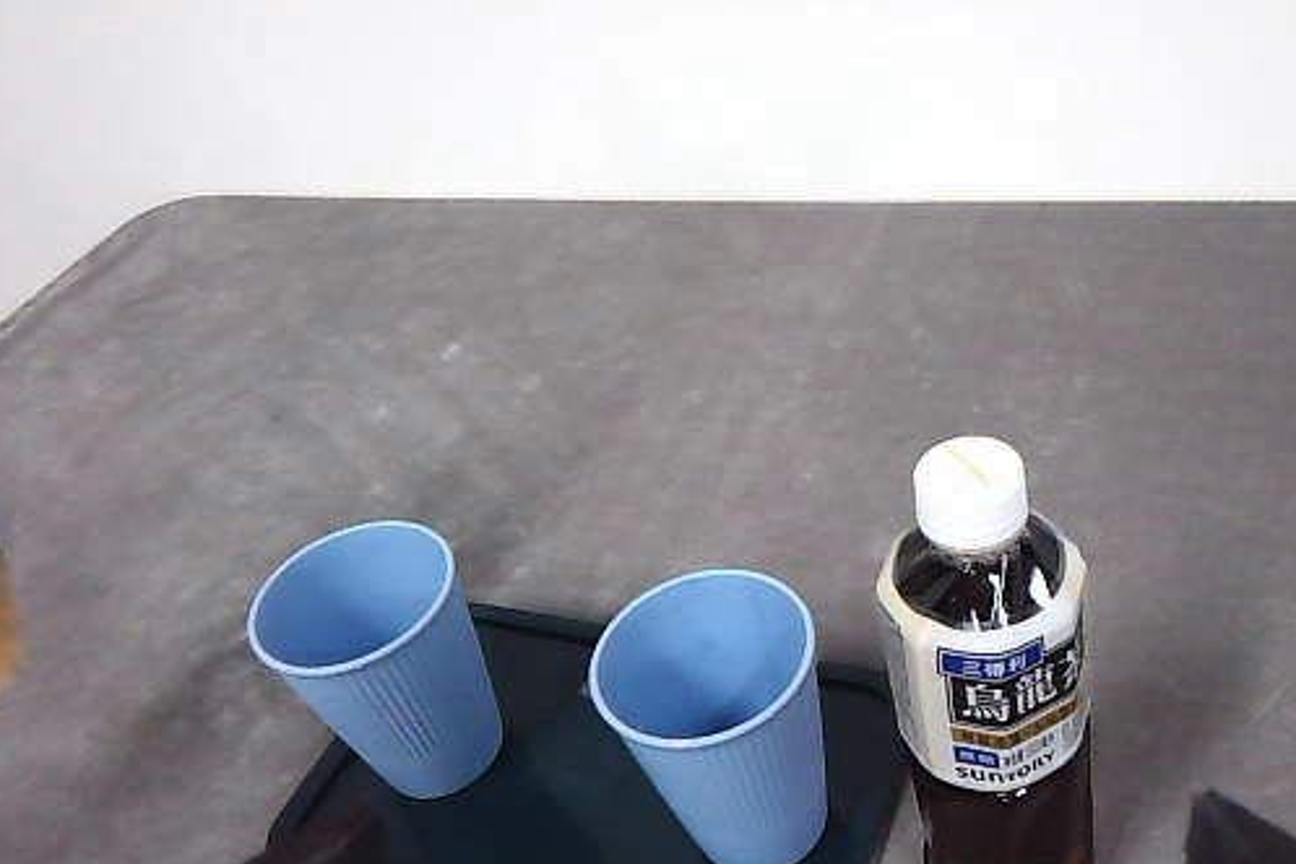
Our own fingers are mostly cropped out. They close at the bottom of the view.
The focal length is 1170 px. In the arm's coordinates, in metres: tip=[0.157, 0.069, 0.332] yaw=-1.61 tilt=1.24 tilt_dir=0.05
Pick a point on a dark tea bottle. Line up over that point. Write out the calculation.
Dark tea bottle: at (982, 584)
Spot straight below the gripper: below the image
Gap right in the image ~ 0.025 m
Gap up in the image ~ 0.167 m
Image right, in the arm's axes = (cos(yaw), sin(yaw)) = (cos(-1.61), sin(-1.61)) = (-0.039, -0.999)
Image up, in the arm's axes = (-sin(yaw), cos(yaw)) = (0.999, -0.039)
Move = gap right * image right + gap up * image up = 0.025 * (-0.039, -0.999) + 0.167 * (0.999, -0.039) = (0.166, -0.031) m
Target = tip + move = (0.157, 0.069) + (0.166, -0.031) = (0.323, 0.038) m
Distance to move = sqrt(0.166**2 + (-0.031)**2) = 0.169 m
Already lined up (within 0.02 m)? 0.169 >= 0.02, so no
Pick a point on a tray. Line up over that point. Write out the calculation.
Tray: at (560, 857)
Spot straight below the gripper: below the image
Gap right in the image ~ -0.165 m
Gap up in the image ~ 0.215 m
Image right, in the arm's axes = (cos(yaw), sin(yaw)) = (cos(-1.61), sin(-1.61)) = (-0.039, -0.999)
Image up, in the arm's axes = (-sin(yaw), cos(yaw)) = (0.999, -0.039)
Move = gap right * image right + gap up * image up = -0.165 * (-0.039, -0.999) + 0.215 * (0.999, -0.039) = (0.221, 0.156) m
Target = tip + move = (0.157, 0.069) + (0.221, 0.156) = (0.378, 0.225) m
Distance to move = sqrt(0.221**2 + 0.156**2) = 0.271 m
Already lined up (within 0.02 m)? 0.271 >= 0.02, so no
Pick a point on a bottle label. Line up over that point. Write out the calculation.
Bottle label: at (992, 701)
Spot straight below the gripper: below the image
Gap right in the image ~ 0.023 m
Gap up in the image ~ 0.156 m
Image right, in the arm's axes = (cos(yaw), sin(yaw)) = (cos(-1.61), sin(-1.61)) = (-0.039, -0.999)
Image up, in the arm's axes = (-sin(yaw), cos(yaw)) = (0.999, -0.039)
Move = gap right * image right + gap up * image up = 0.023 * (-0.039, -0.999) + 0.156 * (0.999, -0.039) = (0.155, -0.029) m
Target = tip + move = (0.157, 0.069) + (0.155, -0.029) = (0.312, 0.040) m
Distance to move = sqrt(0.155**2 + (-0.029)**2) = 0.158 m
Already lined up (within 0.02 m)? 0.158 >= 0.02, so no
